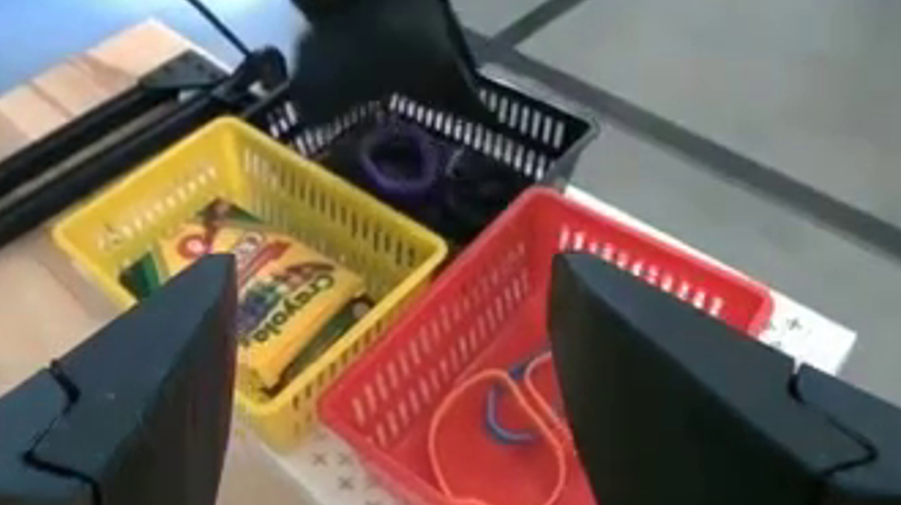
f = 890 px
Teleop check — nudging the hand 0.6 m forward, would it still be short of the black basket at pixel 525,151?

No.

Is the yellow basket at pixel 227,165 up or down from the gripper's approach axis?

The gripper should go down.

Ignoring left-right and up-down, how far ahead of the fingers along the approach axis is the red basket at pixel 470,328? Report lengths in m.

Something like 0.242 m.

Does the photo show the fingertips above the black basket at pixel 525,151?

No.

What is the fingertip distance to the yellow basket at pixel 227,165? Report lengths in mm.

369 mm.

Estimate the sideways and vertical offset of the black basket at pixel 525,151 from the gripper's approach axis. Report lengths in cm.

You'd move 9.3 cm to the right and 11.0 cm down.

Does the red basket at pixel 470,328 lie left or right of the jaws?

Pretty sure it's right.

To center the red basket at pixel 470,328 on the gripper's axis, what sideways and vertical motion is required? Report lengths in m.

The alignment correction needed for the red basket at pixel 470,328 in the gripper's frame is 0.051 m to the right and 0.154 m down.

